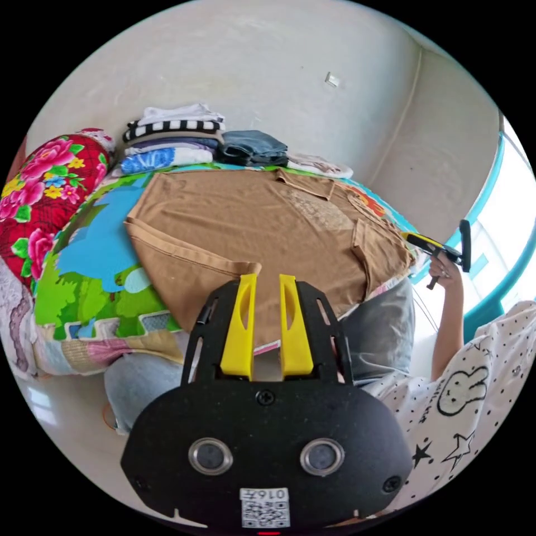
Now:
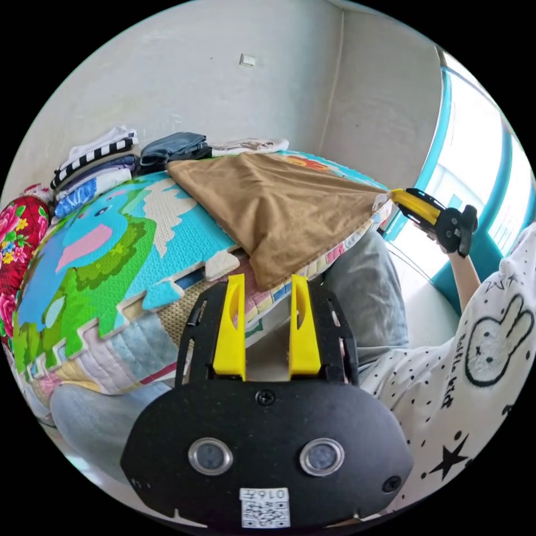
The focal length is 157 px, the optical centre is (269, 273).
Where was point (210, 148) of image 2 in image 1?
[287, 159]
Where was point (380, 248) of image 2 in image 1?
[408, 293]
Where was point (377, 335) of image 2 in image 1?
[388, 358]
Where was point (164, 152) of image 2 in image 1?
[250, 150]
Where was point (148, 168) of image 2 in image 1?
[230, 159]
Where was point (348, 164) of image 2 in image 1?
[394, 203]
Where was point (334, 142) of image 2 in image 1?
[386, 178]
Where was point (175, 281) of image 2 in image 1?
hidden
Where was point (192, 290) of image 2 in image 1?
hidden
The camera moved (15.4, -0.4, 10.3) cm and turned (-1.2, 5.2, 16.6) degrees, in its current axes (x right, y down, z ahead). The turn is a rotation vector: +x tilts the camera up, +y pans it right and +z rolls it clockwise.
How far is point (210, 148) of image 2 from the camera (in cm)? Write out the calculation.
Same point in image 1: (287, 159)
Lens distortion: too large to triangulate
Depth by eye ~ 63.5 cm
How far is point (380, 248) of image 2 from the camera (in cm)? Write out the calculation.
Same point in image 1: (408, 293)
Lens distortion: too large to triangulate
Depth by eye ~ 43.9 cm
